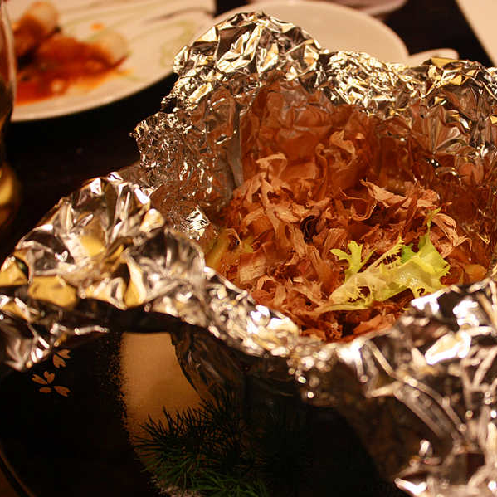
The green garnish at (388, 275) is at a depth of 44.8 centimetres.
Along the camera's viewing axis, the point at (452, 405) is 37.1 centimetres out.
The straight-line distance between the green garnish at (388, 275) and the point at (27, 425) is 18.3 centimetres.
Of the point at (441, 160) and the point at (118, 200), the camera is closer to the point at (118, 200).
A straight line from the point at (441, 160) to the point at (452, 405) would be 16.8 centimetres long.
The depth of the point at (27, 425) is 45.1 centimetres.
